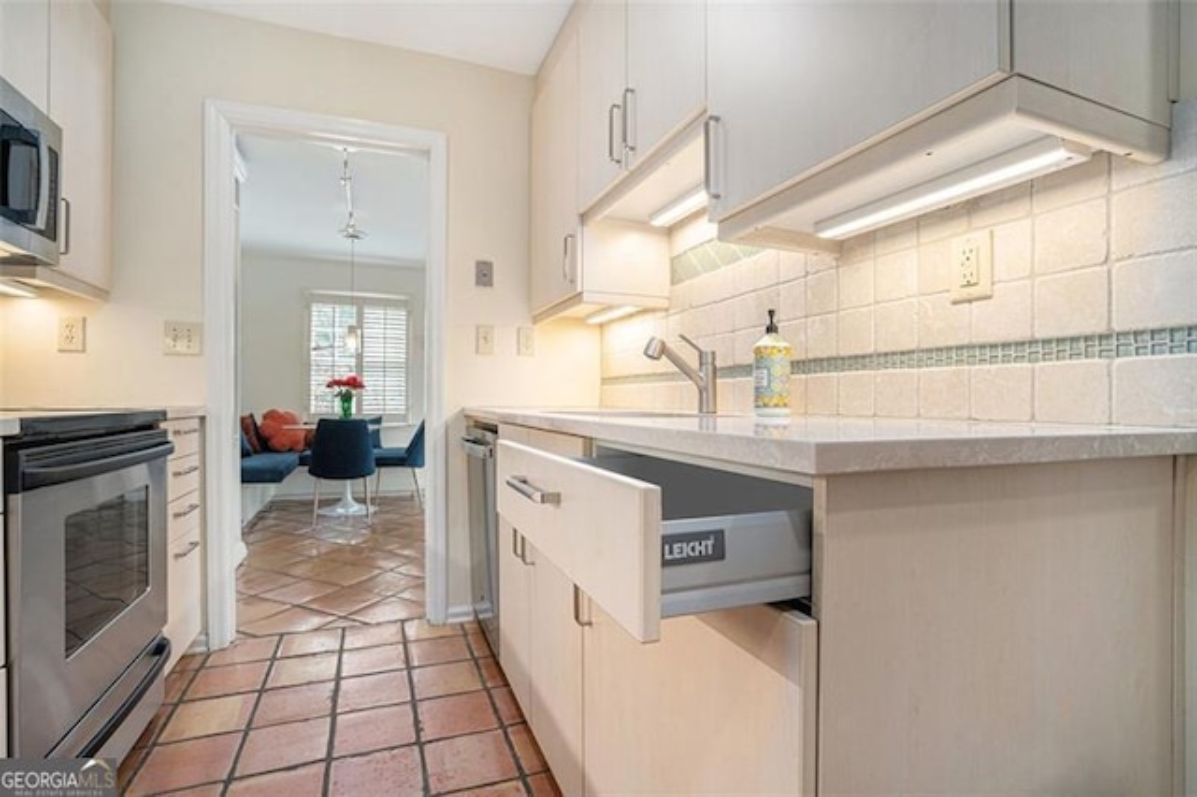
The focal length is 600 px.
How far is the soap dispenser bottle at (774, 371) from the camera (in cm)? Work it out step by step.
Edges: (772, 309), (772, 419)
Real size: about 22.9 cm
Apparent size = 419 - 309 = 110 px
Distance from the camera = focal length * real size / apparent size = 600 * 22.9 / 110 = 124.9 cm
